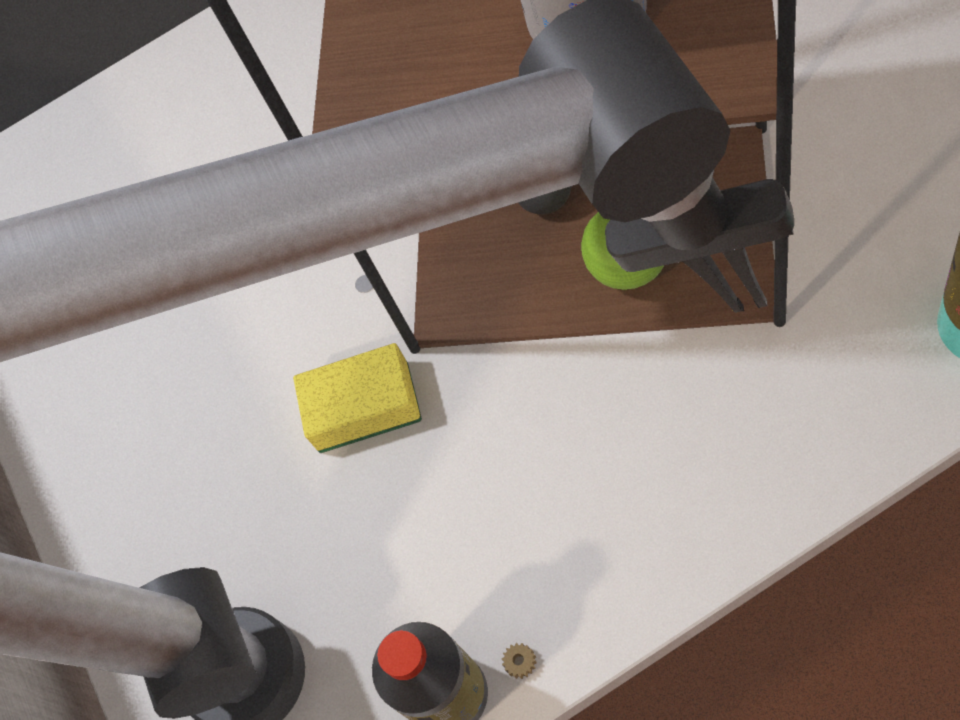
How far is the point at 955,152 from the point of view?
104.9cm

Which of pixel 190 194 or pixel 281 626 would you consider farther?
pixel 281 626

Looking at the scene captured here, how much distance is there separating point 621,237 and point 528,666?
36.8 cm

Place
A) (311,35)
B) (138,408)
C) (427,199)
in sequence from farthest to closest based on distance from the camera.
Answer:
(311,35), (138,408), (427,199)

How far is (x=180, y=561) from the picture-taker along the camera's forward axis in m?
1.03

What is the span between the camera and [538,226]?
1.09 metres

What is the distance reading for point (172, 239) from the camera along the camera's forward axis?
0.50 metres

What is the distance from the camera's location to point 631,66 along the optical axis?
1.828ft

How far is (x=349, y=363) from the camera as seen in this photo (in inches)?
40.80

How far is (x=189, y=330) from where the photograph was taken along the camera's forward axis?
3.711 feet

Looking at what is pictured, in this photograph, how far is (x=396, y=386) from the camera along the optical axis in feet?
3.34

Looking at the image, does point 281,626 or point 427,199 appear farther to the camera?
point 281,626

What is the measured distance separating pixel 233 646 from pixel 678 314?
0.45 meters

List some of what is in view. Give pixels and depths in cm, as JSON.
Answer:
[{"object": "gear", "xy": [513, 655], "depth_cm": 93.1}, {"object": "bottle", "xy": [428, 675], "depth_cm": 82.7}]

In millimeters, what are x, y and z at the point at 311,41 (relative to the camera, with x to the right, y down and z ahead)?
(-171, -324, 1254)

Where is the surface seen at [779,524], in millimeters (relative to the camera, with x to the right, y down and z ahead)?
(229, 126, 942)

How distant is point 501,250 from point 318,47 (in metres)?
0.33

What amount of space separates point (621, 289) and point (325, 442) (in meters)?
0.28
